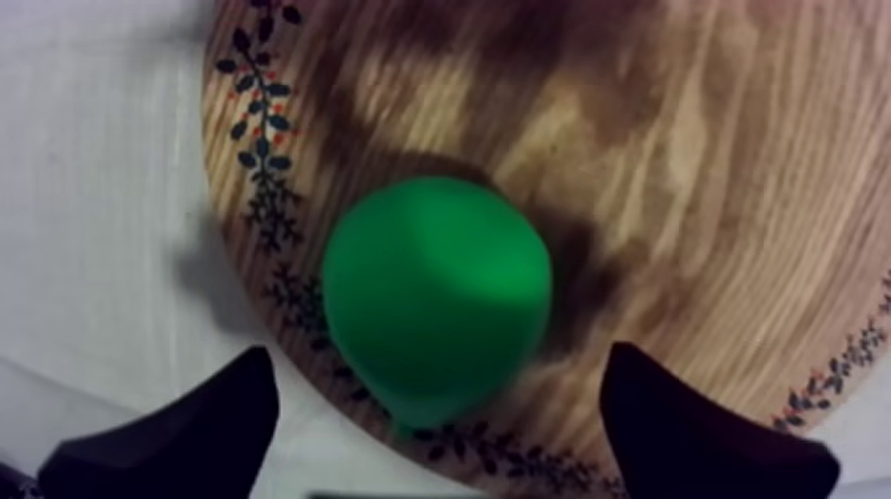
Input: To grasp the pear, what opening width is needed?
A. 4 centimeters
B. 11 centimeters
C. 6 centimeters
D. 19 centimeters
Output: C.
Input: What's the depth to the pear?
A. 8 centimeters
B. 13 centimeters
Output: B.
